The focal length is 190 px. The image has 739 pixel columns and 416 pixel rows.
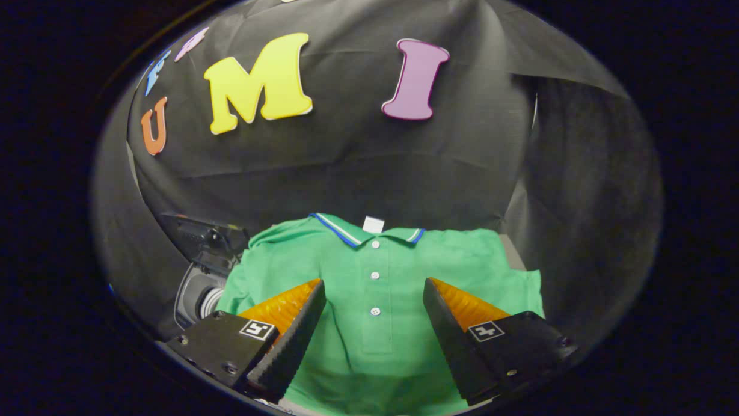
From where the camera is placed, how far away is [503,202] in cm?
53.5

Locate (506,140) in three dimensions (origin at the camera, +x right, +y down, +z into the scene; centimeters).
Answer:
(39.1, -22.2, 42.0)

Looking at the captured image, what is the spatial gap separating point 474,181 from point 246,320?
633mm

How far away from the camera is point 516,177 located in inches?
18.74

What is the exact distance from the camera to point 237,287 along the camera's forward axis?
0.160m

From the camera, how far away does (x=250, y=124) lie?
1.399 ft

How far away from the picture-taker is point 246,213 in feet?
2.174

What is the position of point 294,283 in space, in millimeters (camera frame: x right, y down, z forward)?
(-77, 87, 172)

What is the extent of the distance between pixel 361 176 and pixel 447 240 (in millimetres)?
413

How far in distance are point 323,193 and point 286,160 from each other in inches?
6.87

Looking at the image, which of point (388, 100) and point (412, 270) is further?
point (388, 100)

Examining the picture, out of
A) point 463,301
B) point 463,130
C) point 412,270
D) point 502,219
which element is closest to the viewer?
point 463,301

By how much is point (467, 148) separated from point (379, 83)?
321 millimetres

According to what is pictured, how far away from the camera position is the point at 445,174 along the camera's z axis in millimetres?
564

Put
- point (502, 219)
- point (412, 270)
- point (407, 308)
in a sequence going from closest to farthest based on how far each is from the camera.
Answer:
point (407, 308), point (412, 270), point (502, 219)

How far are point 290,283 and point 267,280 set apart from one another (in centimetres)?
2.8

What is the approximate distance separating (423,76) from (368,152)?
0.298m

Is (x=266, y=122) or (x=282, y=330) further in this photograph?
(x=266, y=122)

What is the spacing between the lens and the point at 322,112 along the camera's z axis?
1.427 ft

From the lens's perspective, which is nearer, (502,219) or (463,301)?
(463,301)

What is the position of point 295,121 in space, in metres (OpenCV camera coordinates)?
(-0.202, -0.263, 0.443)

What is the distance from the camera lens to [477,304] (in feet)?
0.313

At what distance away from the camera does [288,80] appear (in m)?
0.357
